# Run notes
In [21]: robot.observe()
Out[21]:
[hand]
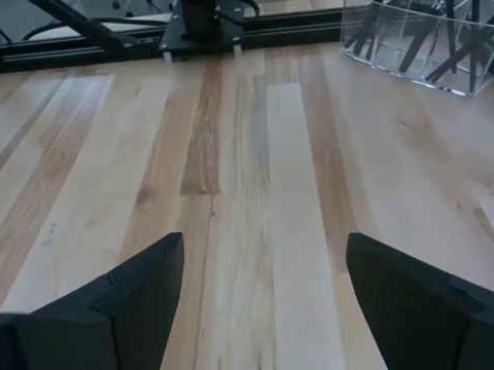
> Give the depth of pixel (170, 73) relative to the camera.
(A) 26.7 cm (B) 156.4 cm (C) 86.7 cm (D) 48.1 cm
(D)
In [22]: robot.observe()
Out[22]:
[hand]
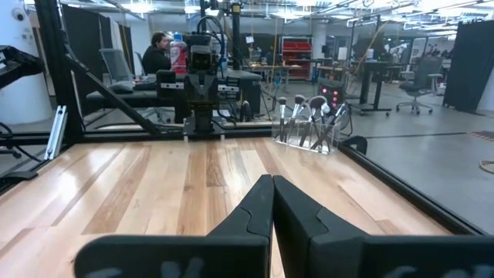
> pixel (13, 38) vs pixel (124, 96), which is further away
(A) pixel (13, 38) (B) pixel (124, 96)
(A)
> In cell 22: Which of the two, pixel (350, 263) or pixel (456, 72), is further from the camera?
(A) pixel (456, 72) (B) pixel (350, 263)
(A)
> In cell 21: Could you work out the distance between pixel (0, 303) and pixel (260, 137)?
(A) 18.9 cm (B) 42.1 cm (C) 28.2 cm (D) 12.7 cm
(C)
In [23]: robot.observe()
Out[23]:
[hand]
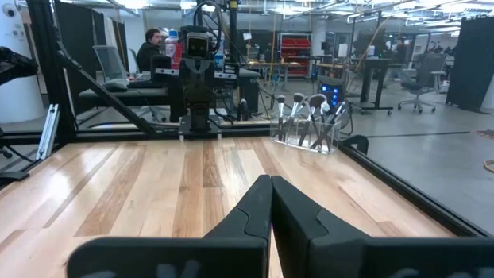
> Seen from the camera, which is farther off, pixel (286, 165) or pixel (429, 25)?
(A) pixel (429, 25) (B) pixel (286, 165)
(A)
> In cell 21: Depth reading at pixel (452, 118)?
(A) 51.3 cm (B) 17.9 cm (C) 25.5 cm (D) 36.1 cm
(D)
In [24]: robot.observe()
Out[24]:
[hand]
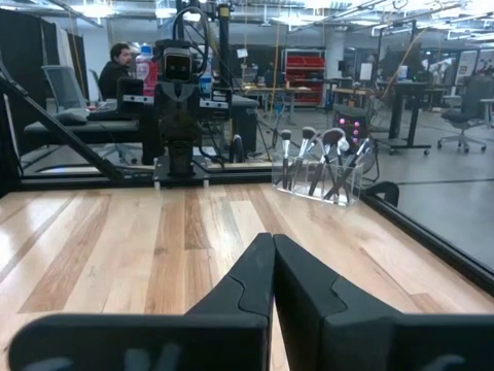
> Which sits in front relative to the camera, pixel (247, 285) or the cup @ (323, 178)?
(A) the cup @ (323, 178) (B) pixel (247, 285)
(B)
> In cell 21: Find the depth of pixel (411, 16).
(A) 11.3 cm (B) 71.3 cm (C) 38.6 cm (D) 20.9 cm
(C)
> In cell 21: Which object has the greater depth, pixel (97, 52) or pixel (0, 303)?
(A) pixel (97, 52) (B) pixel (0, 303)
(A)
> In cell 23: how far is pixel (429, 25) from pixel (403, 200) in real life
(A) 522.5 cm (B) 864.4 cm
(A)
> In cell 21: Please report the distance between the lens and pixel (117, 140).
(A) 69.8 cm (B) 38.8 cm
(B)
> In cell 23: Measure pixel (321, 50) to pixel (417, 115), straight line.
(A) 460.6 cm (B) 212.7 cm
(B)
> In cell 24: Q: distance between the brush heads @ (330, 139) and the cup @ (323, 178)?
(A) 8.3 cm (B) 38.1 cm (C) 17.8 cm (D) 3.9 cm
(A)
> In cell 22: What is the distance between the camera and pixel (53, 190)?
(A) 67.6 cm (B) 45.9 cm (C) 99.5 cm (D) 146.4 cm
(B)
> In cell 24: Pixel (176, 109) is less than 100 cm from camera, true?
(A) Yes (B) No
(A)
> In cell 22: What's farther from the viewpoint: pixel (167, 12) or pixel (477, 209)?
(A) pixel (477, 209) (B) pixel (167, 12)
(B)
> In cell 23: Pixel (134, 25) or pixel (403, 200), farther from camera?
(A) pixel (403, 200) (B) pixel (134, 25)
(B)
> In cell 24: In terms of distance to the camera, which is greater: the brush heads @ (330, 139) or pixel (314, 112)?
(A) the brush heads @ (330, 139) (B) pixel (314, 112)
(B)
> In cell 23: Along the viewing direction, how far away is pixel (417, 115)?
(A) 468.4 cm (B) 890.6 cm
(A)
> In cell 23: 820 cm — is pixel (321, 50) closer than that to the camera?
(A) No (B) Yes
(B)
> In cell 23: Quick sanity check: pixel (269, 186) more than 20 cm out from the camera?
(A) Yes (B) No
(B)
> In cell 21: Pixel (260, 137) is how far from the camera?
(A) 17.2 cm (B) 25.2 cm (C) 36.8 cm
(C)
